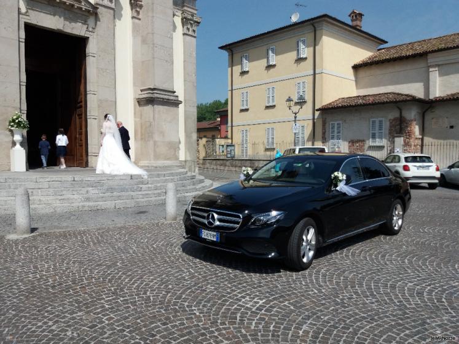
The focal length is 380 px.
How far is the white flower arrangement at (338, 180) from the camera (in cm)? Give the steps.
Opposite edges: (336, 171), (336, 188)
True size ≈ 25.5 cm
Apparent size = 188 - 171 = 17 px
Distance = focal length * true size / apparent size = 380 * 25.5 / 17 = 570.0 cm
